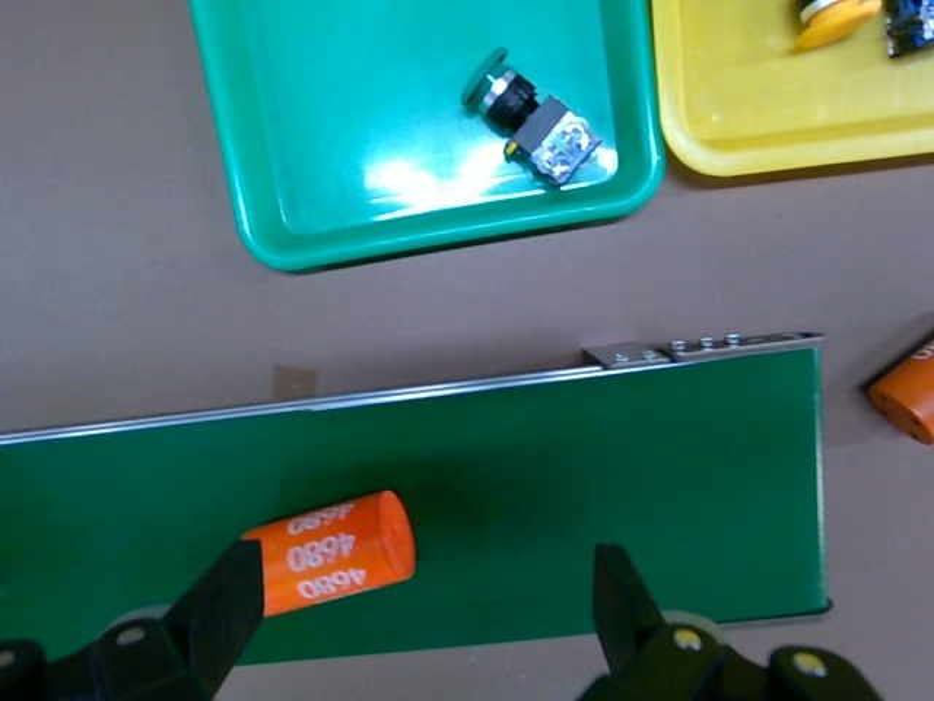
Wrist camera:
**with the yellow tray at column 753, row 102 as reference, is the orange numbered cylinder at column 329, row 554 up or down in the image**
down

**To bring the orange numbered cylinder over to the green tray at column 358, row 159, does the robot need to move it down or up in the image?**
up

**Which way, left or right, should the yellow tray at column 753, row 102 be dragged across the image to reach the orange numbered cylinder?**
left

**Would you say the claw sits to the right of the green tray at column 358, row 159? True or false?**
true

